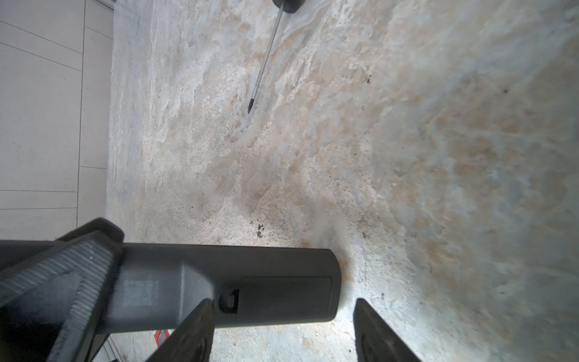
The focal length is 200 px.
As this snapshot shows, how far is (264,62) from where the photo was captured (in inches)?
7.01

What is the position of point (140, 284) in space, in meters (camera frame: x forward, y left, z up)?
(0.104, 0.071, -0.042)

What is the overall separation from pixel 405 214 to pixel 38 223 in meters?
0.720

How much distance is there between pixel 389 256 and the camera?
0.383 ft

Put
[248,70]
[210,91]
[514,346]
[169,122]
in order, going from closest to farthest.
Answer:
[514,346] → [248,70] → [210,91] → [169,122]

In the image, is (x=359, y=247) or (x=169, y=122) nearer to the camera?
(x=359, y=247)

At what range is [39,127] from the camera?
45.3 cm

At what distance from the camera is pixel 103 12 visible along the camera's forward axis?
0.497 metres

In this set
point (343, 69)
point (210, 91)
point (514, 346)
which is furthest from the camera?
point (210, 91)

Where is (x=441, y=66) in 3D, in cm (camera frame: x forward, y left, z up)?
(10.3, -8.2, 6.1)

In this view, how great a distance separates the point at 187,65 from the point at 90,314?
27.0 cm

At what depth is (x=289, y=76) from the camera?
162 millimetres

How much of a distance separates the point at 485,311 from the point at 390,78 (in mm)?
118

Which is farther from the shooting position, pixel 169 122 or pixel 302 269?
pixel 169 122

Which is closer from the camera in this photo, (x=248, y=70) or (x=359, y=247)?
(x=359, y=247)

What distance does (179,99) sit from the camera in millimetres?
275

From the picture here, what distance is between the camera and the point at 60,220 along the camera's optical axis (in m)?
0.493

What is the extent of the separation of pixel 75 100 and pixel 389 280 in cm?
71.1

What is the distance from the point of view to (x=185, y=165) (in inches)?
10.35

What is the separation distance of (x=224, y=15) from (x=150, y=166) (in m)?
0.238

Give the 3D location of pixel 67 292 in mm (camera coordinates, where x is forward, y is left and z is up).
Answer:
(91, 96, -41)

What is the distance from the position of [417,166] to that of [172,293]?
0.144 metres

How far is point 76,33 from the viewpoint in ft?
1.552
